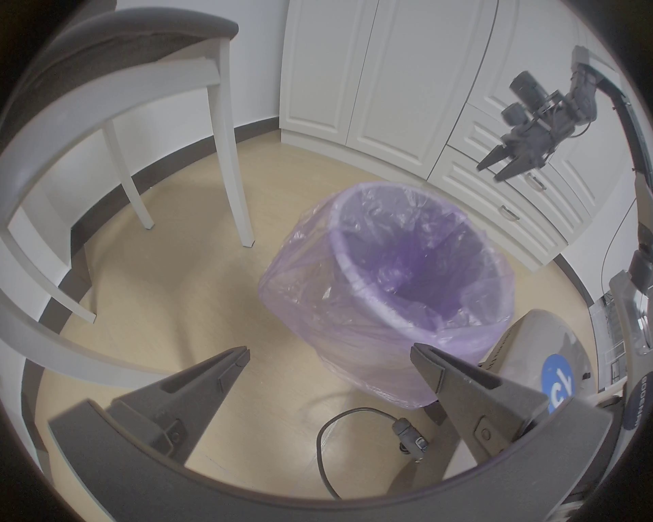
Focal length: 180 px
Prompt: From where this photo was taken, how far away is the surface at (293, 184)?
[A] 44.7 in
[B] 24.4 in
Response: B

Prompt: Estimate the distance from the camera to the surface at (264, 250).
[A] 10.9 in
[B] 16.8 in
[C] 25.9 in
Response: B

Prompt: What's the camera depth reading for the surface at (444, 228)?
[A] 1.0 in
[B] 9.4 in
[C] 4.5 in
[D] 2.1 in
Response: B

Prompt: Check whether the distance from the camera to the surface at (215, 335) exceeds 17 in.
[A] Yes
[B] No
Response: B

Prompt: Is the surface at (183, 192) nearer the camera than the surface at (284, 137) is?
[A] No
[B] Yes
Response: B

Prompt: In this picture, how far from the camera is the surface at (480, 208)?
[A] 23.6 in
[B] 48.8 in
Response: A

Prompt: How far are the surface at (444, 228) and the surface at (183, 192) from each other?
[A] 55.6 in
[B] 17.5 in
[C] 31.2 in
[D] 99.1 in
Response: C

